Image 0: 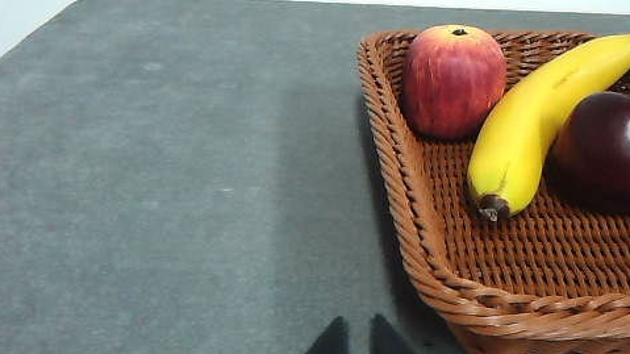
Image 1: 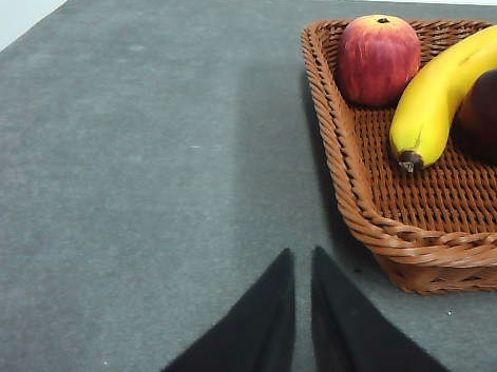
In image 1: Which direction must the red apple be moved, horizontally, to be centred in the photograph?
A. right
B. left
B
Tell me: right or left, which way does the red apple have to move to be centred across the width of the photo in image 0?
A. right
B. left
B
